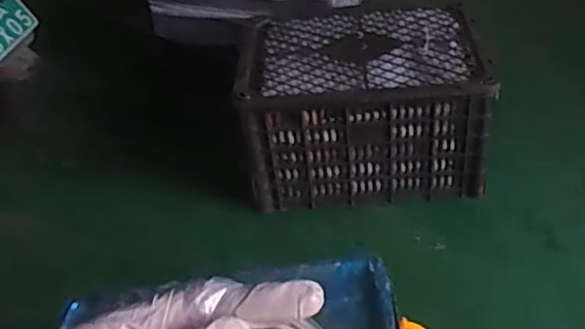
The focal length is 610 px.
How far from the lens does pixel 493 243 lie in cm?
118.5

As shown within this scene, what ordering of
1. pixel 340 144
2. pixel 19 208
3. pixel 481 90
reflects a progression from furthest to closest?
pixel 19 208 > pixel 340 144 > pixel 481 90

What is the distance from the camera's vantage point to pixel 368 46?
48.02 inches

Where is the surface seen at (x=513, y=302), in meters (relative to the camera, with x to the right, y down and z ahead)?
(0.391, 0.244, 1.067)

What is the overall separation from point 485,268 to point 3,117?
120.6cm

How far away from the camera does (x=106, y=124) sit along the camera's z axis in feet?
6.24

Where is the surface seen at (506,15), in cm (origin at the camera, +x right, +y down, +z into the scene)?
(93.6, -65.0, 255.2)

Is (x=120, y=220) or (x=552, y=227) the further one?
(x=120, y=220)

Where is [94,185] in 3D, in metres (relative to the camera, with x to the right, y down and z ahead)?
(-0.572, 0.054, 1.886)

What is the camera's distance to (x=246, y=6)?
59.57 inches

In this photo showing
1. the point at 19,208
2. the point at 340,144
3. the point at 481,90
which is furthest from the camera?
the point at 19,208

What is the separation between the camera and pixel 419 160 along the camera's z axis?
4.003 feet

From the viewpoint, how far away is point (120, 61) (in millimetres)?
1895

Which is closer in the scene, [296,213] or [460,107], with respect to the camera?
[460,107]

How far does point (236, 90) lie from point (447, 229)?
50.1 cm

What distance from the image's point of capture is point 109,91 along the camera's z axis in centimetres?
189.3

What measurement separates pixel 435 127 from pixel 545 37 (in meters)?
1.74

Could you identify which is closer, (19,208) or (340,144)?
(340,144)

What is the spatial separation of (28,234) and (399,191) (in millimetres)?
1057

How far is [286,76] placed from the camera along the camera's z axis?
1189 mm

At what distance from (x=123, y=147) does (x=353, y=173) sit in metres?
0.92

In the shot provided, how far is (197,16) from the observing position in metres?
1.57

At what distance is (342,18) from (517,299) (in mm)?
670
